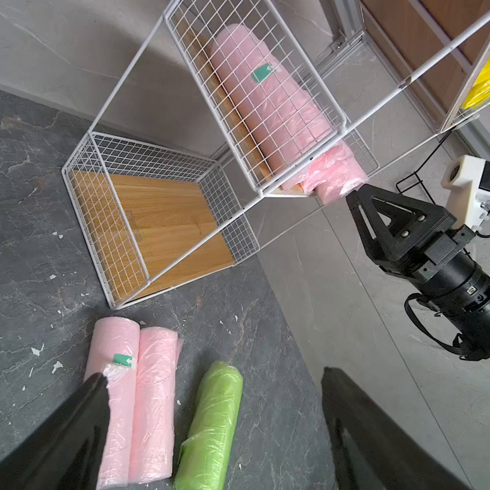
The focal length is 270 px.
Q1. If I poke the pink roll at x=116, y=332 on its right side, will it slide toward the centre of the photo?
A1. No

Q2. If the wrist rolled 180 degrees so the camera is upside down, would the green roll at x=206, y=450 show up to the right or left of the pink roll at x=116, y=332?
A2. Left

